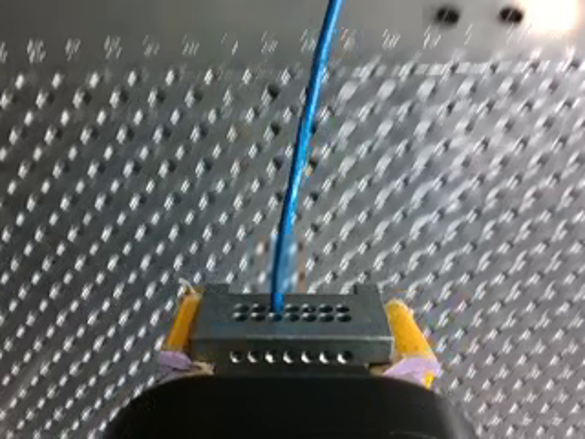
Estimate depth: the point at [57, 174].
30.9 centimeters
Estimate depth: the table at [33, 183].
31.2 centimeters
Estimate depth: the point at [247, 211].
31.4 centimeters
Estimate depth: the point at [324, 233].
31.7 centimeters
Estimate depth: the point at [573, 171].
29.7 centimeters
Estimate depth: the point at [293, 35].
27.5 centimeters
